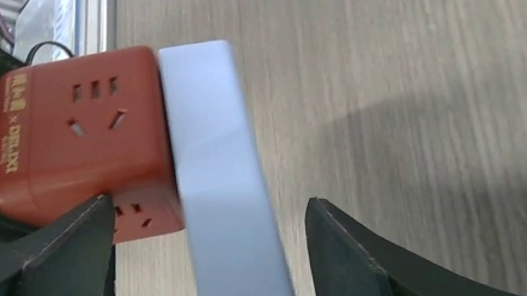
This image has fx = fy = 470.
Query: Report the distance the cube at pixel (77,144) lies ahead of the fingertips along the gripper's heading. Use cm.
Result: 1.4 cm.
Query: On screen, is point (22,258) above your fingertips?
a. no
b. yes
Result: a. no
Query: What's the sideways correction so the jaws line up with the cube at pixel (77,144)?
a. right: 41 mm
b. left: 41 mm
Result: b. left: 41 mm
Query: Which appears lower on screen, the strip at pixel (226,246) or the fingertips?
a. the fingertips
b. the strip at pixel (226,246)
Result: b. the strip at pixel (226,246)
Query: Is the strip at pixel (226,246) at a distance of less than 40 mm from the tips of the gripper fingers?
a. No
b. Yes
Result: b. Yes
